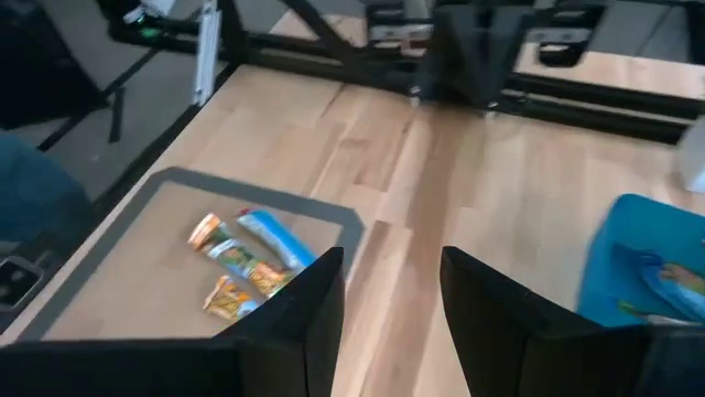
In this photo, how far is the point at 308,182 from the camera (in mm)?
457

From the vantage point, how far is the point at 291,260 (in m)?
0.370

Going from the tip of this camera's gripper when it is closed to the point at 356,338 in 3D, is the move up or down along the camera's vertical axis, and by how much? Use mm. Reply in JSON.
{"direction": "down", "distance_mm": 113}

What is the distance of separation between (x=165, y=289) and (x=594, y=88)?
23.98 inches

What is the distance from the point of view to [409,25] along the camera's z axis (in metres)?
0.292

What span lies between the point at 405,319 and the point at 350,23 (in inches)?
22.10

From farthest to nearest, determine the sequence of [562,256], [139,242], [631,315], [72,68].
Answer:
[72,68] > [139,242] > [562,256] > [631,315]

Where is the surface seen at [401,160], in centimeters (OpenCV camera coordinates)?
(5.7, -5.1, 46.8)

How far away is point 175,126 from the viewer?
0.535 metres

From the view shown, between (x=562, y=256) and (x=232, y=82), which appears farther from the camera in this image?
(x=232, y=82)

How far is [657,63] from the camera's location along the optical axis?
1.805 feet

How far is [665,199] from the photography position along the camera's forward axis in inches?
16.04

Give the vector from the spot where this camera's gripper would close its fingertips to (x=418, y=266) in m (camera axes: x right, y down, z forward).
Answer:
(0.053, 0.052, 0.270)

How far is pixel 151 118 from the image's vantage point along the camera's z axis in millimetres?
1903

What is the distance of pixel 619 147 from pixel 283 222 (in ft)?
1.438

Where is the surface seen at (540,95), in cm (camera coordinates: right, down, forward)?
(26.5, -15.2, 51.6)

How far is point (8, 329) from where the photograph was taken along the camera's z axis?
0.362m

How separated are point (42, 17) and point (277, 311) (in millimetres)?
2520

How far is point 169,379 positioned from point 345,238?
1.215 ft

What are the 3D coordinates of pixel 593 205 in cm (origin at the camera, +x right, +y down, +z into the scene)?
(27.2, 0.7, 40.9)

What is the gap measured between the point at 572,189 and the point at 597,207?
34 millimetres

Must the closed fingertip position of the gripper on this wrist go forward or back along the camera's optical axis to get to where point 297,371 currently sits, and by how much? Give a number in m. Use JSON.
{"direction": "back", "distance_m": 0.054}

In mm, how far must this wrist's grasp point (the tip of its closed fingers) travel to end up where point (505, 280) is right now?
38

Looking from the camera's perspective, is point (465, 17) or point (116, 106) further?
point (116, 106)

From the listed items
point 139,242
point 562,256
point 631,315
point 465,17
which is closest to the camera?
point 465,17

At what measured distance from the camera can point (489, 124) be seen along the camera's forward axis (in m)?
0.497

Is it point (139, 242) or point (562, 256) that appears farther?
point (139, 242)
